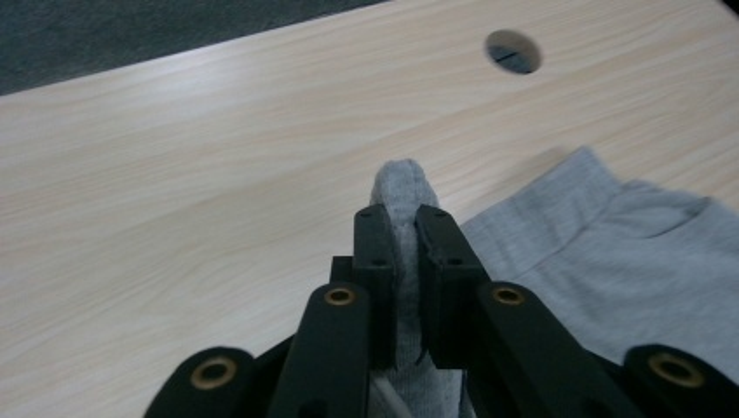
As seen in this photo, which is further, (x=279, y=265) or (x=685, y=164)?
(x=685, y=164)

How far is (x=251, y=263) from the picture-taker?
21.6cm

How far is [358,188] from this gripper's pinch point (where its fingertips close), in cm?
13.3

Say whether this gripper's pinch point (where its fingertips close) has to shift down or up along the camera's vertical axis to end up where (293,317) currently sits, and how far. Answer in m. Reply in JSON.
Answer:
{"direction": "down", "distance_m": 0.052}

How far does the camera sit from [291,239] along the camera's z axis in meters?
0.225

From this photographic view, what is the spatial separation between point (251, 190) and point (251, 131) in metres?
0.043

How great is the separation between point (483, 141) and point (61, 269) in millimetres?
270

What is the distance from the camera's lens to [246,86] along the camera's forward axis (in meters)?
0.263

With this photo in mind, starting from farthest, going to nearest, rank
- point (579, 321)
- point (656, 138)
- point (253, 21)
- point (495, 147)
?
1. point (253, 21)
2. point (656, 138)
3. point (495, 147)
4. point (579, 321)

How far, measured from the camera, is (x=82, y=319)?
0.193m

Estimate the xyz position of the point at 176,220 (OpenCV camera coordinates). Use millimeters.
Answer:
(-112, 6, 219)

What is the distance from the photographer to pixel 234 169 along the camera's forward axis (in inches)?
9.32

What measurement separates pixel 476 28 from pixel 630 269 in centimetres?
22.2

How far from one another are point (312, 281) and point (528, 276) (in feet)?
0.439

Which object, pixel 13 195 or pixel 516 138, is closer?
pixel 13 195

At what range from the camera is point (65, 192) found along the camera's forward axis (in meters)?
0.216

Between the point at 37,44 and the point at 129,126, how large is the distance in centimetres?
118.1

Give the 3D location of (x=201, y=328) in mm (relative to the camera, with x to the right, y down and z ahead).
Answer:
(-89, 63, 199)

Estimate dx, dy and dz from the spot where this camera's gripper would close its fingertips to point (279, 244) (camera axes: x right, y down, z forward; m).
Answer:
(-0.062, 0.013, 0.109)

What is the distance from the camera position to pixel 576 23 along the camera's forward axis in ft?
1.124

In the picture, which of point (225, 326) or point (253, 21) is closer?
point (225, 326)

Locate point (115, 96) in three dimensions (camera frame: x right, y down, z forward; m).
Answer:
(-0.166, -0.074, 0.245)

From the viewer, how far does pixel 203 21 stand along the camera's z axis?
3.776 feet

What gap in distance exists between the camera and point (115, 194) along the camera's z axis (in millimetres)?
220

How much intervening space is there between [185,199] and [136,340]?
81 mm

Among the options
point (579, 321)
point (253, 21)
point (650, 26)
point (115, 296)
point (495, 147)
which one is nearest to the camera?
point (115, 296)

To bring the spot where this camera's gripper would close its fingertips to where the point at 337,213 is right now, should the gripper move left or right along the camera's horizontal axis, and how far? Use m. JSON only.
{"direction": "left", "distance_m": 0.030}
